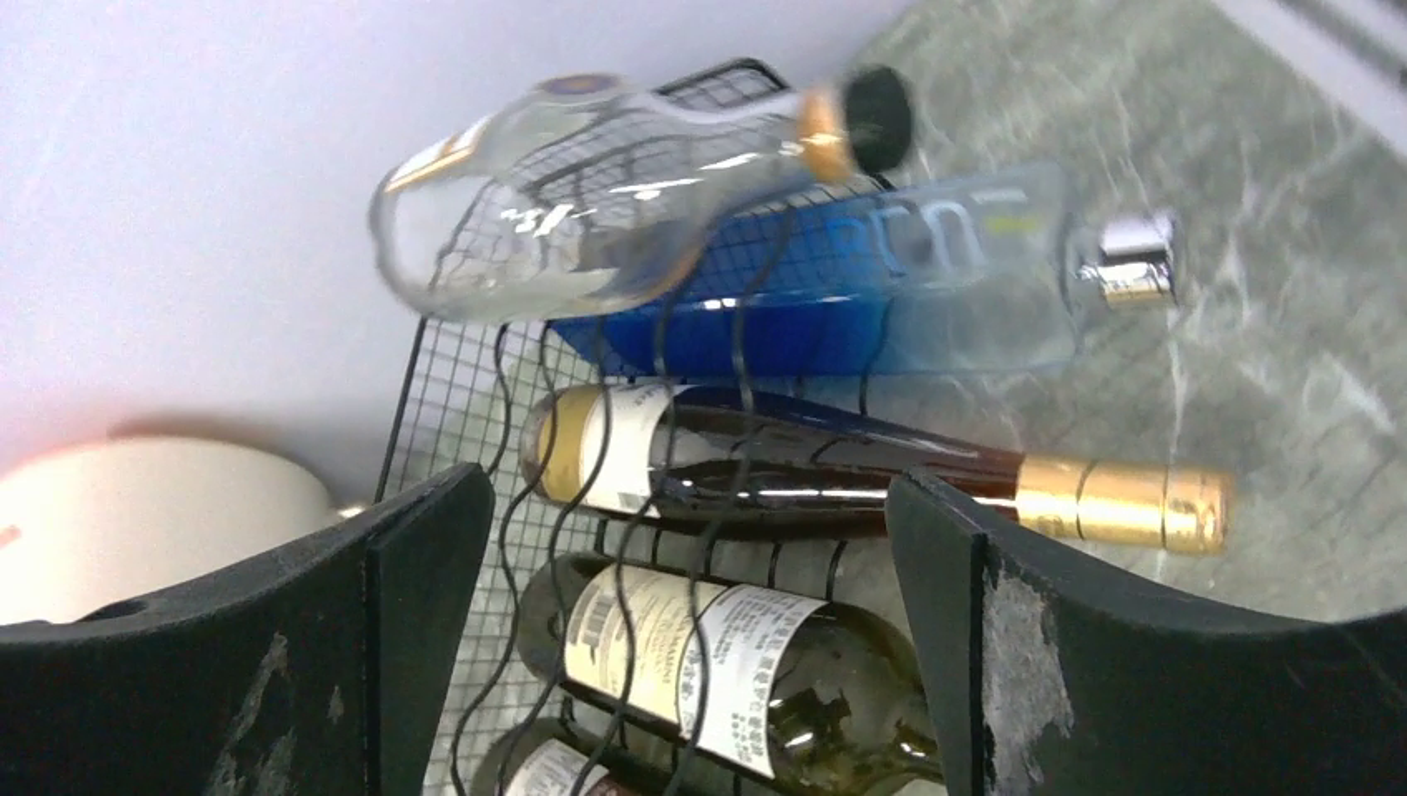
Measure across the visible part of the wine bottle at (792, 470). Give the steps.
Actual size ≈ 31.3 cm
Endpoints: (523, 437), (1224, 524)
Size in pixels = √((1224 - 523)² + (524 - 437)²) = 706 px
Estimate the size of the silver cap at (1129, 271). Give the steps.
Actual size ≈ 3.0 cm
Endpoints: (1129, 216), (1129, 305)
Size in pixels = 305 - 216 = 89 px
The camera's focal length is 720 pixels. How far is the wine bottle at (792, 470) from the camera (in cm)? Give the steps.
Depth = focal length · actual size / size in pixels = 720 · 31.3 / 706 = 31.9 cm
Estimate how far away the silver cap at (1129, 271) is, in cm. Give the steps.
Depth = focal length · actual size / size in pixels = 720 · 3.0 / 89 = 24.3 cm
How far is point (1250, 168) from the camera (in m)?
0.279
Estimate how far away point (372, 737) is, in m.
0.099
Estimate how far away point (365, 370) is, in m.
0.544
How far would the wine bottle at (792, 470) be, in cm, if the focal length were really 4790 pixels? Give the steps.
Depth = focal length · actual size / size in pixels = 4790 · 31.3 / 706 = 212.4 cm
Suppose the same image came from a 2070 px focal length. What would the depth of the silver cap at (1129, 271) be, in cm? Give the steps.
Depth = focal length · actual size / size in pixels = 2070 · 3.0 / 89 = 69.8 cm
